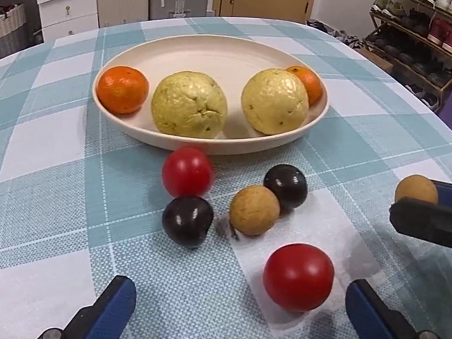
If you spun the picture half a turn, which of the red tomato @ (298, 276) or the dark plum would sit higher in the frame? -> The red tomato
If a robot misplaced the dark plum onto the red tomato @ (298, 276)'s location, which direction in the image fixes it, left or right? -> Left
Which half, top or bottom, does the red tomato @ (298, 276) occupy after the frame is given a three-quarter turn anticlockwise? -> Bottom
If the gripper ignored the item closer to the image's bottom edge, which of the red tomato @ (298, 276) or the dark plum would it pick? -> The dark plum
